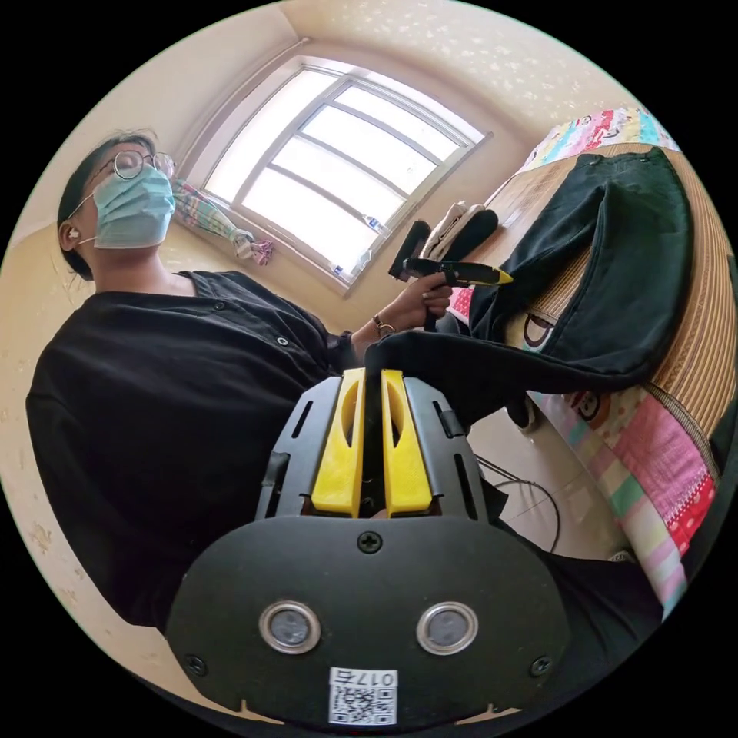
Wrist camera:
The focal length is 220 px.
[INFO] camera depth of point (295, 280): 169.9 centimeters
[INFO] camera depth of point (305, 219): 158.2 centimeters
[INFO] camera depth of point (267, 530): 4.5 centimeters
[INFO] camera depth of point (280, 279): 168.5 centimeters
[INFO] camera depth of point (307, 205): 152.2 centimeters
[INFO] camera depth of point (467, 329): 51.2 centimeters
